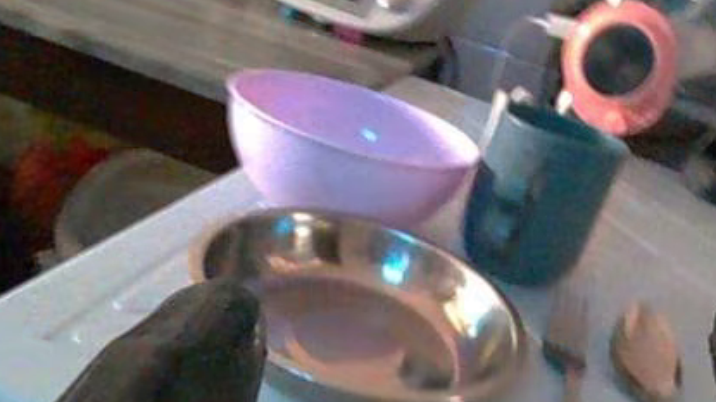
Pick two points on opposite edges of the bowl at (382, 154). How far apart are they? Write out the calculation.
True span: about 12.5 cm
Endpoints: (230, 129), (470, 169)
Span in pixels = sqrt((470 - 230)^2 + (169 - 129)^2) = 243 px
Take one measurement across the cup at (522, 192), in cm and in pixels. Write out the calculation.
True span: about 6.9 cm
Endpoints: (478, 172), (593, 224)
Span in pixels = sqrt((593 - 478)^2 + (224 - 172)^2) = 126 px
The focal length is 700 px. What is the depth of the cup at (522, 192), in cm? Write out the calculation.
Depth = focal length * true span / span in pixels = 700 * 6.9 / 126 = 38.3 cm
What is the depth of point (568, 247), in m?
0.385
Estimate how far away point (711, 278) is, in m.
0.537
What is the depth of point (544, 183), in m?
0.359
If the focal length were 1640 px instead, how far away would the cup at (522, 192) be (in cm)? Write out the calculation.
Depth = focal length * true span / span in pixels = 1640 * 6.9 / 126 = 89.8 cm
